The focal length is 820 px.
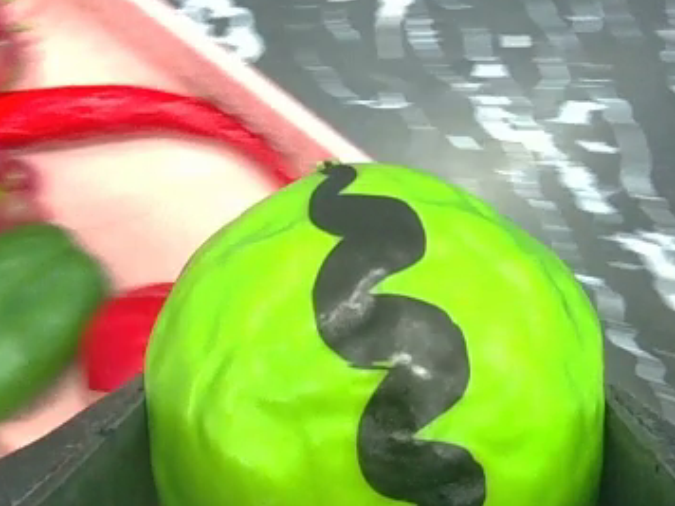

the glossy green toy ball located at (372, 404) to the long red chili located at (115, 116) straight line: 12.3 in
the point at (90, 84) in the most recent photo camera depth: 16.1 in
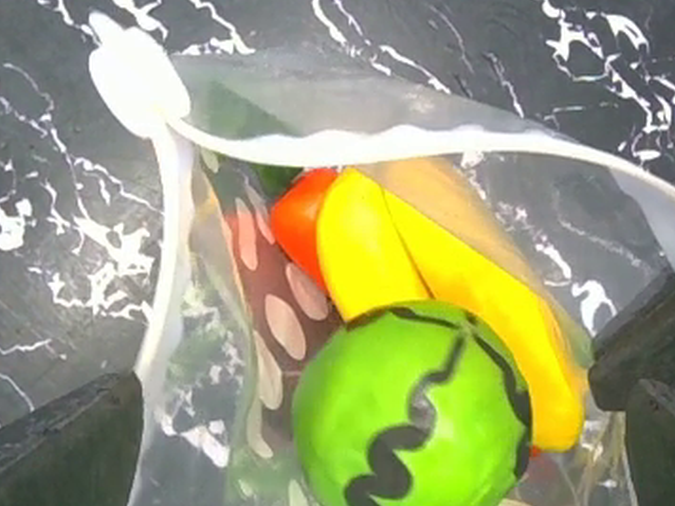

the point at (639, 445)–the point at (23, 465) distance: 3.8 in
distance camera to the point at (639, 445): 5.4 in
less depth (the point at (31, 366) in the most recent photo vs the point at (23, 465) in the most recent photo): The point at (23, 465) in the most recent photo
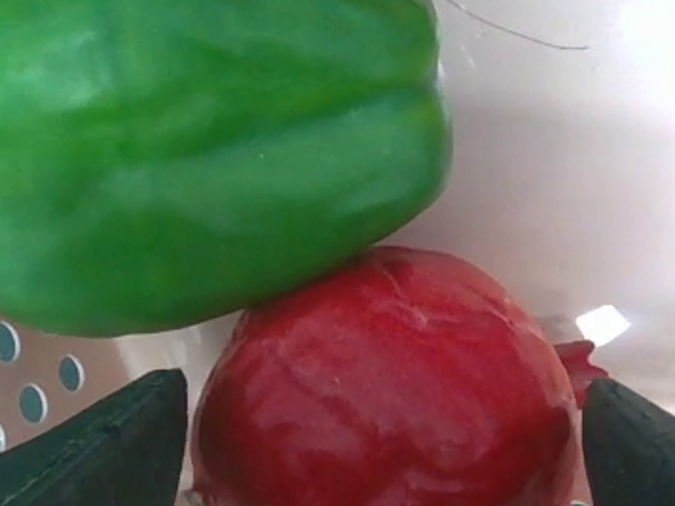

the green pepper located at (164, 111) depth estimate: 4.9 in
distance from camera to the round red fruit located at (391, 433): 4.7 in
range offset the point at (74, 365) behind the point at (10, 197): 2.6 in
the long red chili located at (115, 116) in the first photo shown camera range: 15.3 in
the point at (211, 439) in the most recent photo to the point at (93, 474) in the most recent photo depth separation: 0.9 in
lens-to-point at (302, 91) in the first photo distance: 16.4 in
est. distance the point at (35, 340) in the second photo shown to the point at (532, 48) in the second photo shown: 11.4 in
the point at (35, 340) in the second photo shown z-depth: 14.9 in
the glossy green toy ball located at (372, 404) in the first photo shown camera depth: 4.2 in
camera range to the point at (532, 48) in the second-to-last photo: 17.2 in
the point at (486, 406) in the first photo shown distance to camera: 4.3 in
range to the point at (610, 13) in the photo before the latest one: 17.6 in
